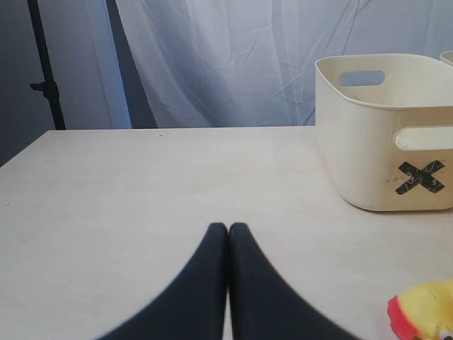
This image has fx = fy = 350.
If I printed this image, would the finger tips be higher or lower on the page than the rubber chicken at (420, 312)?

higher

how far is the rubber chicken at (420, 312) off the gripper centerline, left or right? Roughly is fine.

right: 154 mm

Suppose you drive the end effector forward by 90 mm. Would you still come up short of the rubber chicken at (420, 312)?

yes

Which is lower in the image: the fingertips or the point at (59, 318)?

the point at (59, 318)

